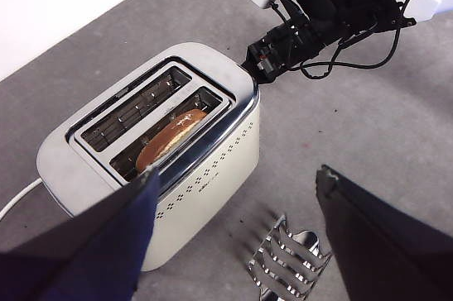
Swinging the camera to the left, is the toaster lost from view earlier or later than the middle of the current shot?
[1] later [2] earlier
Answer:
[1] later
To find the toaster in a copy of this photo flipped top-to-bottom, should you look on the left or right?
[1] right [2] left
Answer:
[2] left
